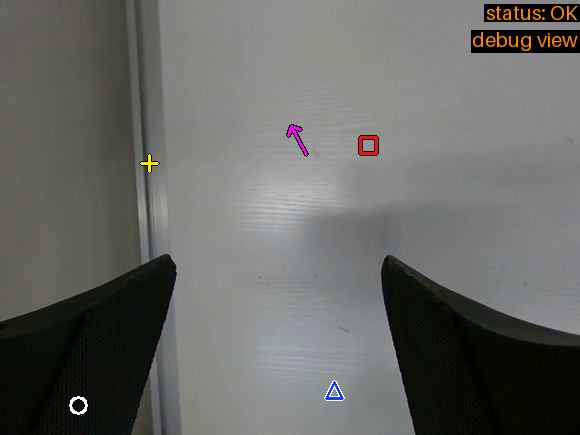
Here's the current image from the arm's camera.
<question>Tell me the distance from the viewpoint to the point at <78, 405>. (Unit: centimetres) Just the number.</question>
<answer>8.2</answer>
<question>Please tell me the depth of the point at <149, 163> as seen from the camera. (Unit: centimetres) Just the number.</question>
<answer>36.9</answer>
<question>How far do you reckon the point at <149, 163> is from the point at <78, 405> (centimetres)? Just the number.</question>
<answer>31.9</answer>
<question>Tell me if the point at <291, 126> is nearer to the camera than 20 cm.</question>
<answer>No</answer>
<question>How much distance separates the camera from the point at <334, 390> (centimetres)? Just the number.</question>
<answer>34.5</answer>
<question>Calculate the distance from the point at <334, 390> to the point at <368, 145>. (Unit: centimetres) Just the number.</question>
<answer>23.6</answer>
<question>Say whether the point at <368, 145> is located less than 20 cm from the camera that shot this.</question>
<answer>No</answer>
